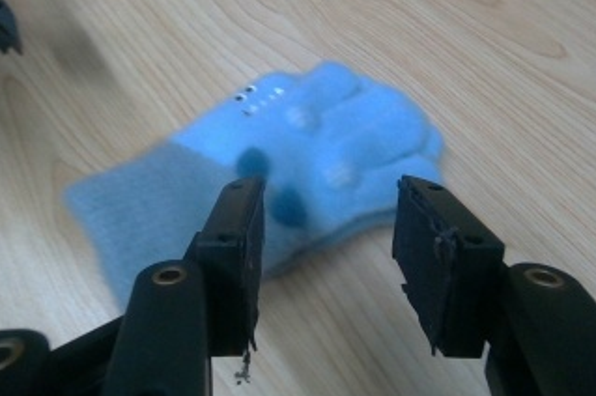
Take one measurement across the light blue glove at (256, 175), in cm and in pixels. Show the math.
Actual size ≈ 7.0 cm
Endpoints: (218, 105), (299, 253)
Size in pixels = √((299 - 218)² + (253 - 105)²) = 169 px
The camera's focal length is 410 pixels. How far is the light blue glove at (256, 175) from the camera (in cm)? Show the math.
Distance = focal length × actual size / size in pixels = 410 × 7.0 / 169 = 17.0 cm
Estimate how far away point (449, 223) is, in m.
0.078
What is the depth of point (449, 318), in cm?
7.5
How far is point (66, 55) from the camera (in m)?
0.204
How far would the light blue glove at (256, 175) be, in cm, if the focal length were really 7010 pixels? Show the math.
Distance = focal length × actual size / size in pixels = 7010 × 7.0 / 169 = 290.4 cm
